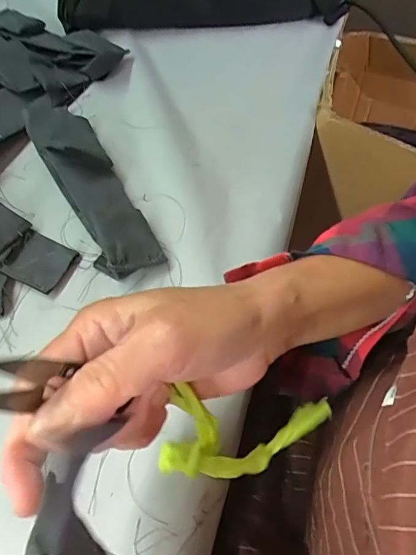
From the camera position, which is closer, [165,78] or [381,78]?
[165,78]

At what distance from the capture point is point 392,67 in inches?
29.69

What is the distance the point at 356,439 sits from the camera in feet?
0.90

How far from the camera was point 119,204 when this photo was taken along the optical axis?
0.35 metres

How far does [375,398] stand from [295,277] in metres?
0.12

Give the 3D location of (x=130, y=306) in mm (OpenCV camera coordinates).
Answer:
(-35, 13, 195)

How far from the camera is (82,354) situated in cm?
18.9

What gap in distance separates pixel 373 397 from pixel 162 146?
274mm

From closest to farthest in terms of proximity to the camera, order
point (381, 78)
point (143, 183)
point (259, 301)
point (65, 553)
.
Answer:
point (65, 553), point (259, 301), point (143, 183), point (381, 78)

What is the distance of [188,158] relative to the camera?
39.1 centimetres

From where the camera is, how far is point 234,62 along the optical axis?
1.453 feet

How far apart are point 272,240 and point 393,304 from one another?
0.408ft

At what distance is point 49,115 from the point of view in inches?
16.13

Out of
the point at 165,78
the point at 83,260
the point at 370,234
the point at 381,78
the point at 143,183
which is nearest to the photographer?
the point at 370,234

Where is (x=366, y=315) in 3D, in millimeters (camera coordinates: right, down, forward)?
(94, 22, 259)

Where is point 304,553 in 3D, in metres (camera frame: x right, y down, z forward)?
(0.067, 0.192, 0.303)

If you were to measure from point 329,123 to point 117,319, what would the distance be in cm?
31.7

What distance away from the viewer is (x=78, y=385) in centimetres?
16.3

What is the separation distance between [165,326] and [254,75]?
1.140 feet

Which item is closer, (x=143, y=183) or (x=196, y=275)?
(x=196, y=275)

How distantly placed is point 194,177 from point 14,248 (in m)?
0.16

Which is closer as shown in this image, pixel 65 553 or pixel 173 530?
pixel 65 553

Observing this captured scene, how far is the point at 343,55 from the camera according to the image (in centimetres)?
73.9
